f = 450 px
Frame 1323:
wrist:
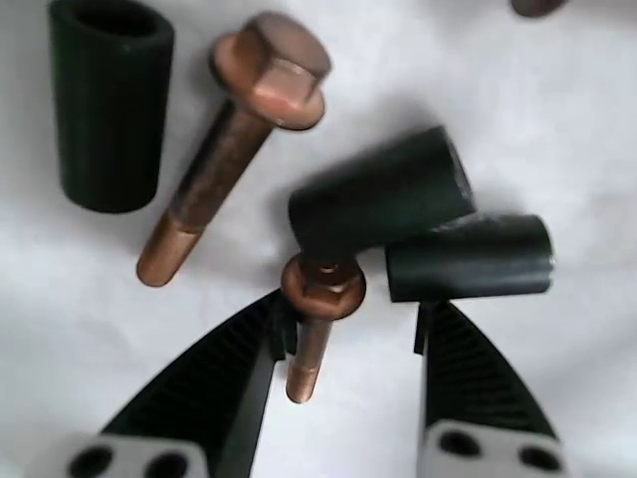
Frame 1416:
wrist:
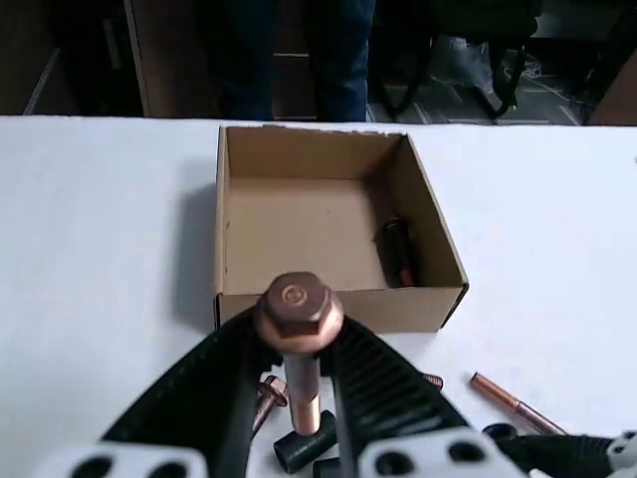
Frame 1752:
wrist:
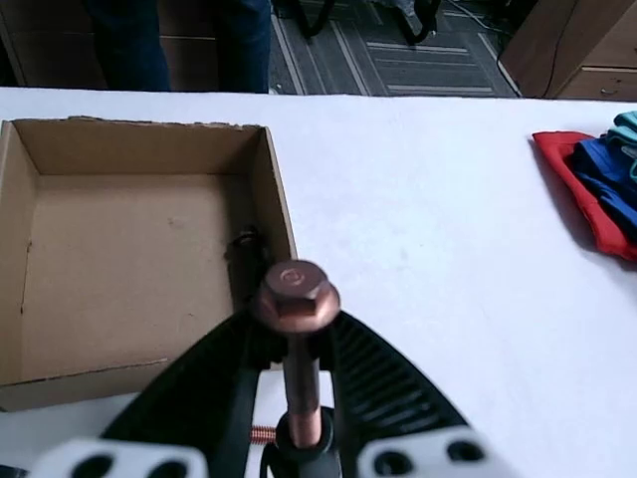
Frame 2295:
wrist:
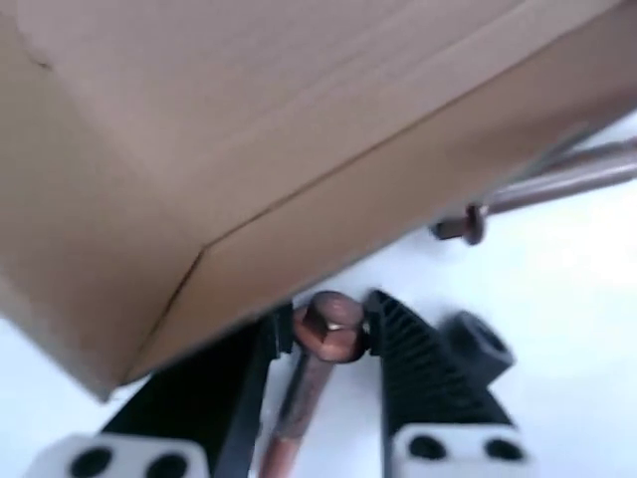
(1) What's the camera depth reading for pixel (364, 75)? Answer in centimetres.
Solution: 11.0
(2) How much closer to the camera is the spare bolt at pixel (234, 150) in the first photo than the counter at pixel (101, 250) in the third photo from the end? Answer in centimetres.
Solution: 23.9
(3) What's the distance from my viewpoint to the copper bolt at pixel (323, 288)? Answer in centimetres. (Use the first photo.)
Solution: 11.5
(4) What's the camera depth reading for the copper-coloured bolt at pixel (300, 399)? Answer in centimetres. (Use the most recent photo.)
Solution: 13.9
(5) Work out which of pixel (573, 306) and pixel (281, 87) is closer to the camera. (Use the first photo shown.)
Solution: pixel (281, 87)
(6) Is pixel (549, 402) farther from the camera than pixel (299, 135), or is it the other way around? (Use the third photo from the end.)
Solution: pixel (299, 135)
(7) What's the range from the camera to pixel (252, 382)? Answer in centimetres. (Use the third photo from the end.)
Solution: 10.1
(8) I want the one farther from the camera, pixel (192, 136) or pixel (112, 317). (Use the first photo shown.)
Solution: pixel (112, 317)
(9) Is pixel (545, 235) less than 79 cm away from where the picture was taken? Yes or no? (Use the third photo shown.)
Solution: yes
